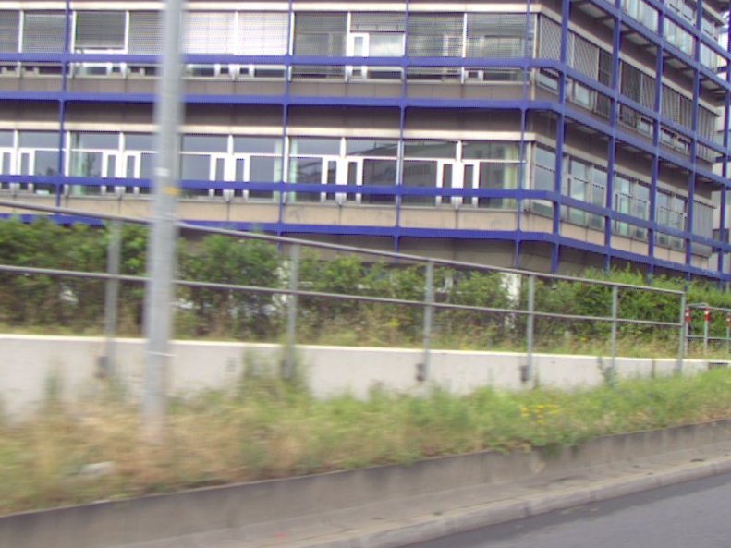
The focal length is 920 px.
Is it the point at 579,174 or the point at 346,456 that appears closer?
the point at 346,456

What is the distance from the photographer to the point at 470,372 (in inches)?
432

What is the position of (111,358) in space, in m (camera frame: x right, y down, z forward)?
(-2.11, 0.67, 7.45)

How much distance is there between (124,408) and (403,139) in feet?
73.7

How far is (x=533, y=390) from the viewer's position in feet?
34.6

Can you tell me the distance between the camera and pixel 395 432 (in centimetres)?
759

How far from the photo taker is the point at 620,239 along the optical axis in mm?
33620

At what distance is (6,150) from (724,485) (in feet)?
85.5

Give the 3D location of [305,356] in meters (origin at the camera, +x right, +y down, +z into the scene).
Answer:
(-0.61, 0.79, 9.11)

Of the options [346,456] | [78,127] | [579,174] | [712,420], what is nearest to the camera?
[346,456]

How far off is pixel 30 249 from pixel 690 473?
8586mm

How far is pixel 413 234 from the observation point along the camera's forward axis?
2879 centimetres

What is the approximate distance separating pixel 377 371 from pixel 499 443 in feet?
6.84

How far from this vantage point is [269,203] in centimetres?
2903

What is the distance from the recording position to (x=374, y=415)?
8.07 m

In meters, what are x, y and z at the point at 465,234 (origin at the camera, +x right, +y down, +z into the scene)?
(2.91, -1.14, 27.94)

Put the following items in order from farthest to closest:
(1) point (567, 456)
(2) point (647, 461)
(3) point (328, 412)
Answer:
(2) point (647, 461) → (1) point (567, 456) → (3) point (328, 412)

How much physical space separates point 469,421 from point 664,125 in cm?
3043

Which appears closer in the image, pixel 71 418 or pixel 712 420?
pixel 71 418

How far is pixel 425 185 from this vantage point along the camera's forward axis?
1104 inches

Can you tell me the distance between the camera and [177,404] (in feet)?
24.5

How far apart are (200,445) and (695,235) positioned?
33669 millimetres

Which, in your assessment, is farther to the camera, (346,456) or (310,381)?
(310,381)
